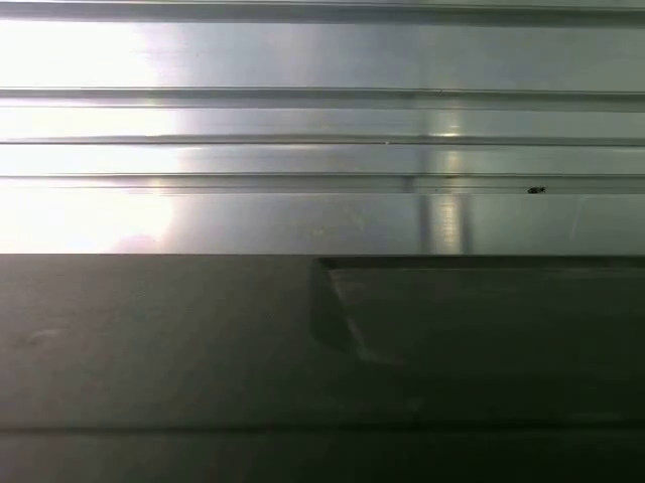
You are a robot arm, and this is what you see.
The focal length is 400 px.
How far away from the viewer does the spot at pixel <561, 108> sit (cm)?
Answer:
19.4
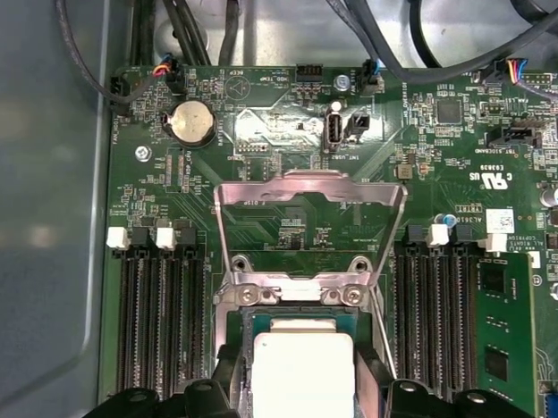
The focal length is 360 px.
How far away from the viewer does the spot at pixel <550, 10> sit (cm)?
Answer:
19.3
